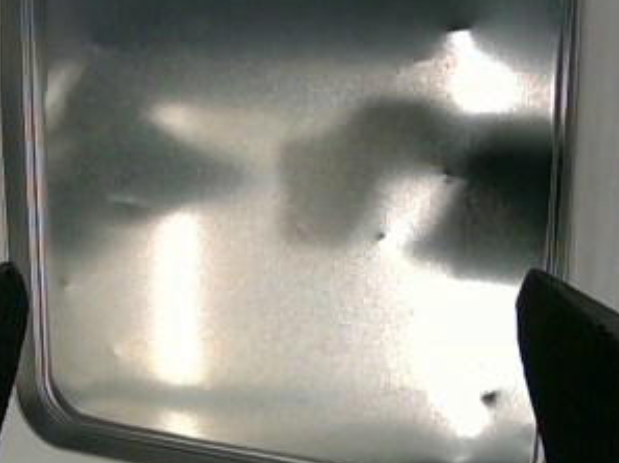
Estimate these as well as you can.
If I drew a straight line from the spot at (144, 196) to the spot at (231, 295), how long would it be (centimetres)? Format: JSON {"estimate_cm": 4.5}
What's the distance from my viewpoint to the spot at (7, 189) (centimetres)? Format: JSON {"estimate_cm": 29.2}
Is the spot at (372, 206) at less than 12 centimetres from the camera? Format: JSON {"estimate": false}
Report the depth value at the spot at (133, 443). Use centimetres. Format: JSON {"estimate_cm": 29.6}
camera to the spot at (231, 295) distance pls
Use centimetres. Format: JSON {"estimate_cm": 27.3}
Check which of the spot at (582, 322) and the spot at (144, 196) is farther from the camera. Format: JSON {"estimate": "spot at (144, 196)"}
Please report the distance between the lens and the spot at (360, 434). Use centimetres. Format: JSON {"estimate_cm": 26.9}
